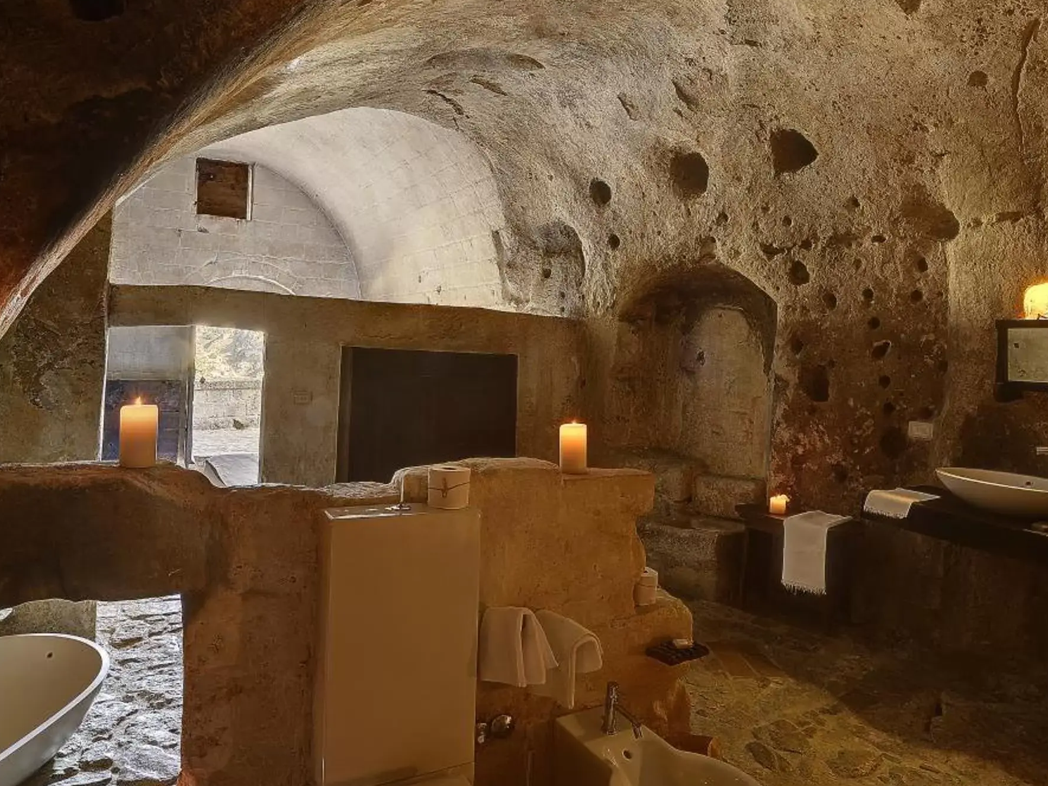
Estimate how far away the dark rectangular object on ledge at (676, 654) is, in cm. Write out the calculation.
Edges: (644, 652), (709, 652)
Physical span ≈ 30.7 cm
Span in pixels = 709 − 644 = 65 px
Focal length ≈ 730 px
Distance = focal length × physical span / span in pixels = 730 × 30.7 / 65 = 344.8 cm
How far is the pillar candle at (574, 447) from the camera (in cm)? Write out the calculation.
Edges: (573, 421), (573, 473)
Physical span ≈ 24.0 cm
Span in pixels = 473 − 421 = 52 px
Distance = focal length × physical span / span in pixels = 730 × 24.0 / 52 = 336.9 cm
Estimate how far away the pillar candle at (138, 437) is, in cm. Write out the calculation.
Edges: (138, 397), (138, 468)
Physical span ≈ 26.5 cm
Span in pixels = 468 − 397 = 71 px
Distance = focal length × physical span / span in pixels = 730 × 26.5 / 71 = 272.5 cm
